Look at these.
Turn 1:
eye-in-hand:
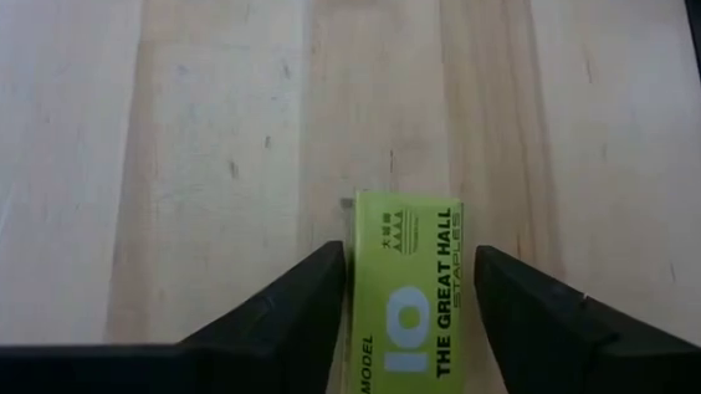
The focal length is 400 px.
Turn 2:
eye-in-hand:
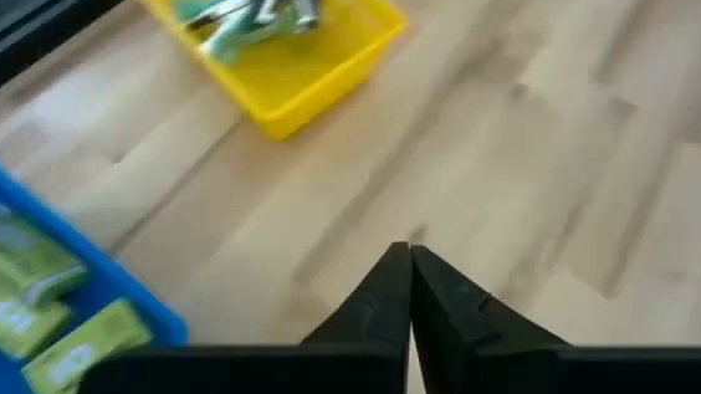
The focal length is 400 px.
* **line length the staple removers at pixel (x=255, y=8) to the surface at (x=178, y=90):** 86 mm
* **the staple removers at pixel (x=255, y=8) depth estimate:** 304 mm
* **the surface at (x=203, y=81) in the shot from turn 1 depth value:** 134 mm
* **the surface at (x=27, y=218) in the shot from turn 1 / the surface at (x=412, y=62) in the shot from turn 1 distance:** 131 mm
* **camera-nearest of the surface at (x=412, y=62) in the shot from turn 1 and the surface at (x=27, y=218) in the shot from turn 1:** The surface at (x=27, y=218) in the shot from turn 1
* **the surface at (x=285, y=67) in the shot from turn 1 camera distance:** 139 mm
